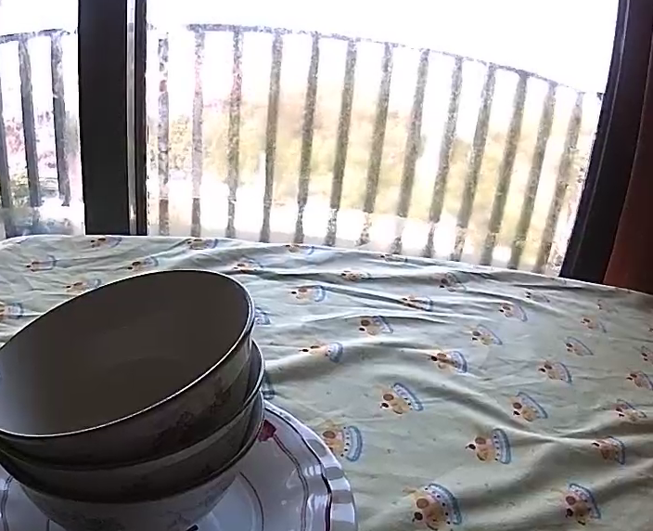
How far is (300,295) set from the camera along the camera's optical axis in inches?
22.56

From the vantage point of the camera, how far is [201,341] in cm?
25.7

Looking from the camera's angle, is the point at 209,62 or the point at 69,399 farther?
the point at 209,62

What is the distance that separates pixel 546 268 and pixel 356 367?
624 mm

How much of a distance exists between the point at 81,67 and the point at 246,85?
0.237 metres

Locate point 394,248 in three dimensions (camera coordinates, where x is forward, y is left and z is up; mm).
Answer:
(929, -111, 30)

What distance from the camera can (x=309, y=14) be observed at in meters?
0.780

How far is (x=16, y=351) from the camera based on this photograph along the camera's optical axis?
0.784 feet

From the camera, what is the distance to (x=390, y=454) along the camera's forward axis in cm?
37.5

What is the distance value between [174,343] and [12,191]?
229.1cm

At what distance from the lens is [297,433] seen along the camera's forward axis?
0.300 m

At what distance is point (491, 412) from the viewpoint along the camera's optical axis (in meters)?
0.435

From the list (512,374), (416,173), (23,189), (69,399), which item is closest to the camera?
(69,399)

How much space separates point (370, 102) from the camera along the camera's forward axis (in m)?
0.842

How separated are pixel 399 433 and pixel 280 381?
99 millimetres

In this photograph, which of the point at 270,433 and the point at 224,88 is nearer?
the point at 270,433

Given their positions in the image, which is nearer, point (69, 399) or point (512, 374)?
point (69, 399)

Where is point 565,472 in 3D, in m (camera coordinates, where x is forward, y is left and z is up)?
(0.381, -0.183, -0.141)

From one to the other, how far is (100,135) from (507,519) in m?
0.681

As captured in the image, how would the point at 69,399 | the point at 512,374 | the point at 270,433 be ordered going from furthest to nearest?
the point at 512,374
the point at 270,433
the point at 69,399

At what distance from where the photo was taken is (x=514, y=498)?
0.349m

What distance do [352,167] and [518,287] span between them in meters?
0.321

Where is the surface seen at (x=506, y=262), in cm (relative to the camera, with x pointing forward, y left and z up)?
(95.6, -31.0, 1.7)
